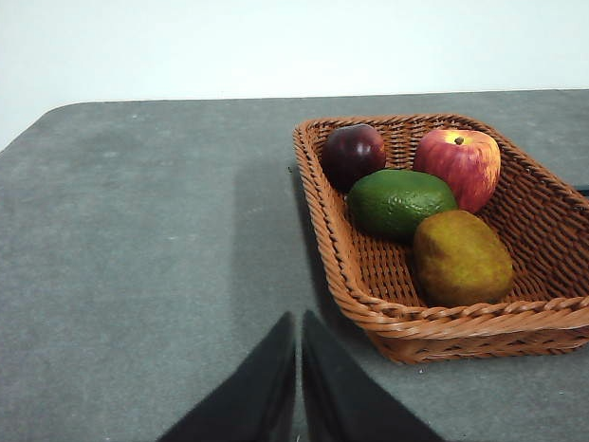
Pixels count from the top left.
[request] nearer the camera? the spot at pixel column 496, row 101 or the yellowish fruit at pixel column 461, row 259
[reply] the yellowish fruit at pixel column 461, row 259
[request] I'm trying to tell which is farther from the camera, the spot at pixel column 467, row 219 or the brown wicker basket at pixel column 368, row 305.
[reply] the spot at pixel column 467, row 219
[request] I need to know if the spot at pixel column 478, row 32 is closer than 99 centimeters to the camera.
[reply] yes
